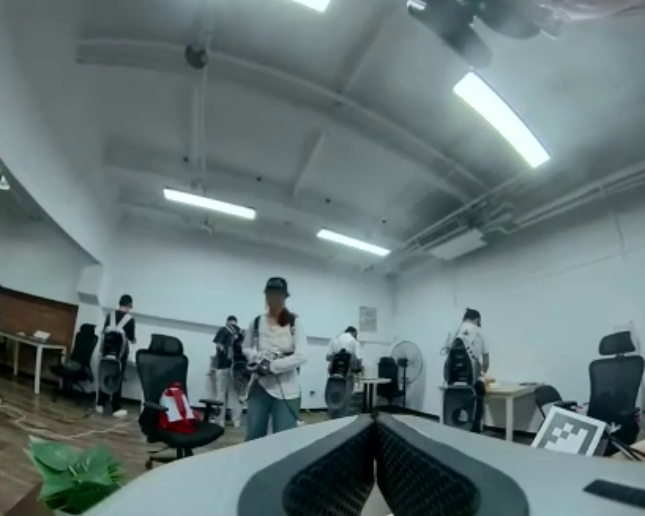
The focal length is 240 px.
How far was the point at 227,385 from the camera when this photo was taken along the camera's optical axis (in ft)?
9.608

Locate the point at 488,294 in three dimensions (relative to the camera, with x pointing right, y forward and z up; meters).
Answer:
(2.539, 3.096, -0.499)

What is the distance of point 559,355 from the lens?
1847 millimetres

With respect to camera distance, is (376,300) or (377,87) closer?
(377,87)

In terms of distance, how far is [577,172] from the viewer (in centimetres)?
195.4

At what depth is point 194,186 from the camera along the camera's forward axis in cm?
323.7

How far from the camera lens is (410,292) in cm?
476.3

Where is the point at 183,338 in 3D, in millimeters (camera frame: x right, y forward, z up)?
(-2336, 3640, -1240)

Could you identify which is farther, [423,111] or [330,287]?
[330,287]

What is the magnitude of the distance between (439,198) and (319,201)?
1858mm

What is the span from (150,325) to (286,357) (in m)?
3.360

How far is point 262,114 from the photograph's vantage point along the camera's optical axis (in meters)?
2.588

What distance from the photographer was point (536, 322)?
2258 mm

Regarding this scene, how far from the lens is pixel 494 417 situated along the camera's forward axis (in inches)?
93.49

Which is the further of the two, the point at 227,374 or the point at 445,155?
the point at 227,374

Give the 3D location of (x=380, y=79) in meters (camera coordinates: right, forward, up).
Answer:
(0.504, 2.128, 1.812)

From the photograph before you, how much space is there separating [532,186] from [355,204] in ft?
8.518

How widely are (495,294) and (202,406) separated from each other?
16.498 ft

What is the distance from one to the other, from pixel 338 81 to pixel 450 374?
311.7 cm

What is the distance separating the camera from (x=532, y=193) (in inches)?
100.80

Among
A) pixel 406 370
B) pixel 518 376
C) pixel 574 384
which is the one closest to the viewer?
pixel 574 384

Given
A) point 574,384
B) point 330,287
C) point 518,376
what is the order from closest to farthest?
point 574,384 → point 518,376 → point 330,287

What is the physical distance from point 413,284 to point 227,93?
444.5 centimetres
